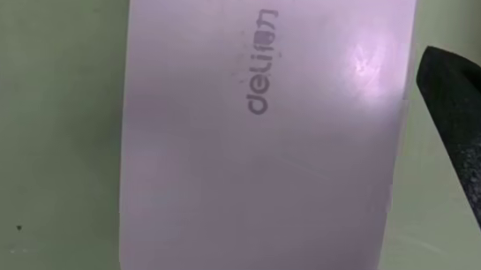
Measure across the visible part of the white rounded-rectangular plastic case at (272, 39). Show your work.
Real span ≈ 5.7 cm
Edge pixels: (129, 25), (408, 53)
Span in the image = √((408 − 129)² + (53 − 25)²) = 280 px
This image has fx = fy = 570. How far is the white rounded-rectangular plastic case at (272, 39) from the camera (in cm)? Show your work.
Depth = focal length × real span / span in the image = 570 × 5.7 / 280 = 11.6 cm
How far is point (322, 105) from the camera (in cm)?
11.5
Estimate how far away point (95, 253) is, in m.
0.169
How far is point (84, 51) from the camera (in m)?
0.161
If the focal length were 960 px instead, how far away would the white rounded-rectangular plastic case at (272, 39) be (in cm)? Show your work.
Depth = focal length × real span / span in the image = 960 × 5.7 / 280 = 19.5 cm
